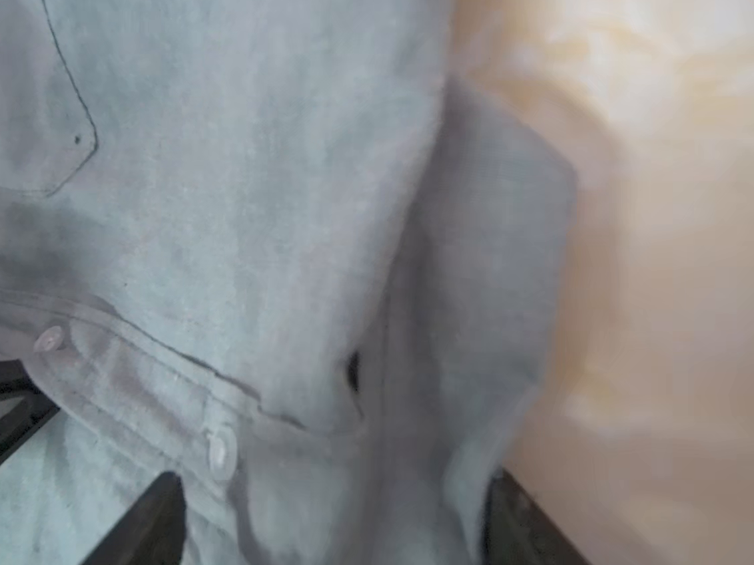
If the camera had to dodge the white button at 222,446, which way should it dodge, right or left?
right

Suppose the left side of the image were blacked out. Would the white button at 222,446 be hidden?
yes

